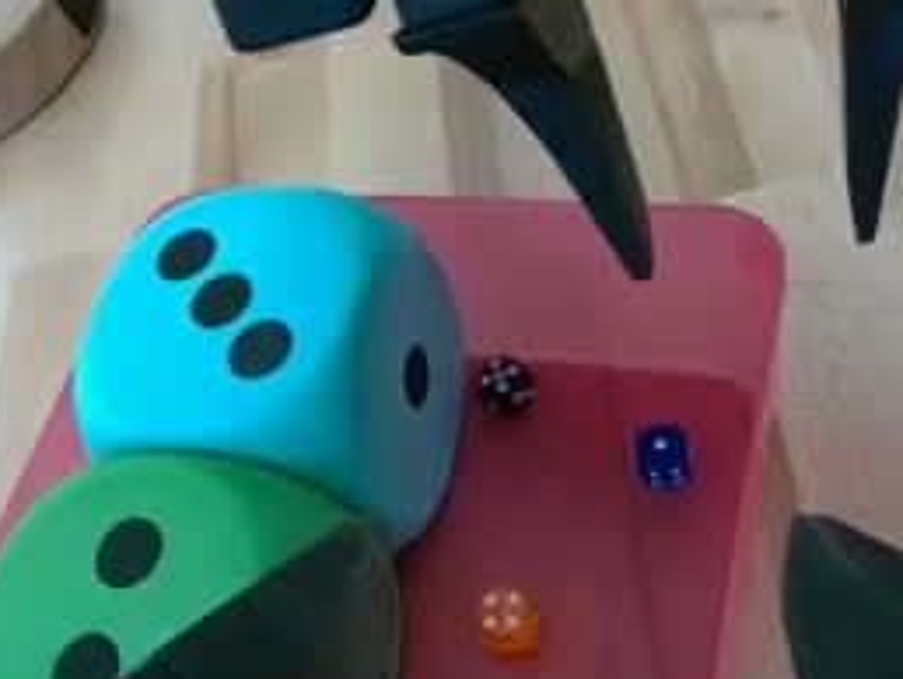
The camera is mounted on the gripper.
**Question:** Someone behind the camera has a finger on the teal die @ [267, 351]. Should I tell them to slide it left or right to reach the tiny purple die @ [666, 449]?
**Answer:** right

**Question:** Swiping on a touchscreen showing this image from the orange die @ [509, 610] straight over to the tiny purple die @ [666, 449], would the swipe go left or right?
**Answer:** right

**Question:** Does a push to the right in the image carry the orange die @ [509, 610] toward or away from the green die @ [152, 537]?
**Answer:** away from

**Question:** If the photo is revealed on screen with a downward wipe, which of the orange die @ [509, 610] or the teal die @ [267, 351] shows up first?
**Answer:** the teal die

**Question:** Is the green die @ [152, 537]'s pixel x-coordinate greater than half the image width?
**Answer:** no

